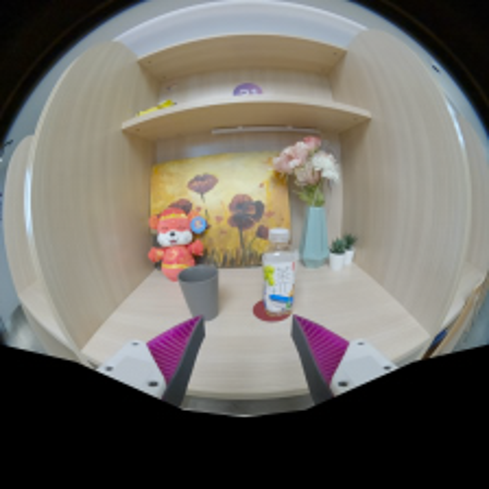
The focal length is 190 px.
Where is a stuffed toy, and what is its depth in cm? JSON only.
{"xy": [173, 225], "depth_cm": 55.0}
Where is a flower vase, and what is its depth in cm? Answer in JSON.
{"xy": [315, 249], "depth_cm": 58.3}
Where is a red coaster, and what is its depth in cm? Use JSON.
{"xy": [258, 308], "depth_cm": 42.0}
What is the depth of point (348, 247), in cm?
61.8
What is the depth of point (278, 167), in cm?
52.8
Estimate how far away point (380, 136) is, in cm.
35.6
